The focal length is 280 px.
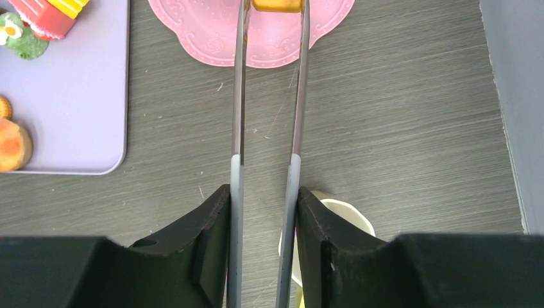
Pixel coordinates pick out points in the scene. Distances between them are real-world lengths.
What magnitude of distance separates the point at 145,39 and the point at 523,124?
0.473 metres

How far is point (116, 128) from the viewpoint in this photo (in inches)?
14.27

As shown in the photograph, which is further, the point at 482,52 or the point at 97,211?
the point at 97,211

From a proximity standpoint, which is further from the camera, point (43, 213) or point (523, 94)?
point (43, 213)

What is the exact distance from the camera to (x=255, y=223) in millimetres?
351

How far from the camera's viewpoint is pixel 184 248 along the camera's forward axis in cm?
6.4

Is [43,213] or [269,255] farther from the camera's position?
[43,213]

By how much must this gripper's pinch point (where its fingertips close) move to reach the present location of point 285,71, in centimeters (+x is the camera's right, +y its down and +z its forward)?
(2.4, -12.6, 19.9)

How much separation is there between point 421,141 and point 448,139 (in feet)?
0.102

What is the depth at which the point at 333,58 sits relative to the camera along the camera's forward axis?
34.3 cm

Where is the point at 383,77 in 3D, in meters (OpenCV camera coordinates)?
(0.141, -0.097, 0.339)

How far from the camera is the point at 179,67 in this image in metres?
0.358

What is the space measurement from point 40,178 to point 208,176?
0.771 feet

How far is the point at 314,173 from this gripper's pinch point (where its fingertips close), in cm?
20.5

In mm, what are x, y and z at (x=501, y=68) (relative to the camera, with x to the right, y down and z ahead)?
(277, -105, 326)

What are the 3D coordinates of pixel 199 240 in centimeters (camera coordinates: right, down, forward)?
(-1.9, 2.3, 7.6)

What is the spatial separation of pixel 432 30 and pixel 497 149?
0.536 feet

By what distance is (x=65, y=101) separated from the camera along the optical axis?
368 mm

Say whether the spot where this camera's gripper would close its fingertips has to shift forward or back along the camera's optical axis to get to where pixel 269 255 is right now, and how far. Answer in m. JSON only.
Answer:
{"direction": "forward", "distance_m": 0.201}

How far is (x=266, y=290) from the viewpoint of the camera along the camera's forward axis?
0.351 meters

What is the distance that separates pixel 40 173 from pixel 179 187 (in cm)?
19.8

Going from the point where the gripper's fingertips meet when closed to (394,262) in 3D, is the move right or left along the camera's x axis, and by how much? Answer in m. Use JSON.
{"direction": "right", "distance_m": 0.021}

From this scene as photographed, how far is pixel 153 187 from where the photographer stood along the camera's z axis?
362 mm

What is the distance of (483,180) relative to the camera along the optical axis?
0.330 metres

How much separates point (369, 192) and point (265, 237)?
14.2 centimetres
